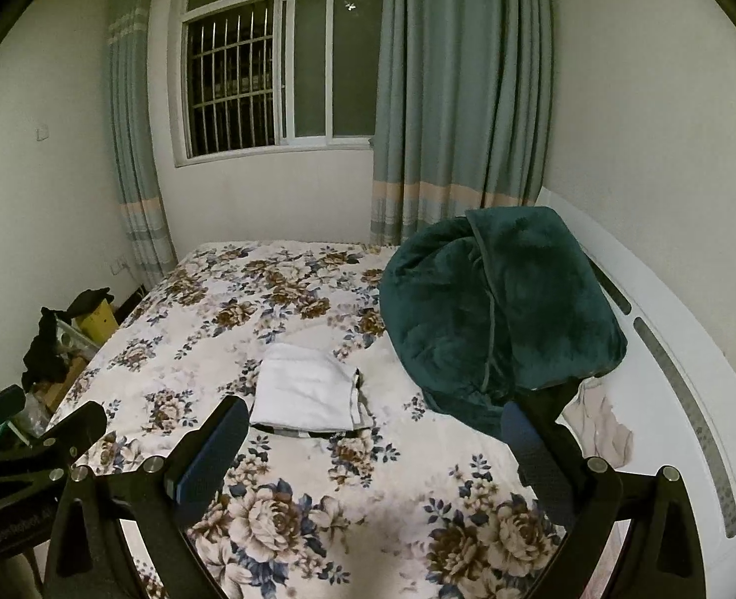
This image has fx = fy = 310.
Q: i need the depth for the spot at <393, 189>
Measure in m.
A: 1.506
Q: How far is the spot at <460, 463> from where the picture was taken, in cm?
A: 66.3
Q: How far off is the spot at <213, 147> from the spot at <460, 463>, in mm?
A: 2272
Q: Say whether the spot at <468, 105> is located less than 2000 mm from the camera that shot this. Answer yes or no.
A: yes
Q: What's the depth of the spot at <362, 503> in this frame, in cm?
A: 58.6
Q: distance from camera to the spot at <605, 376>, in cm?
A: 70.4
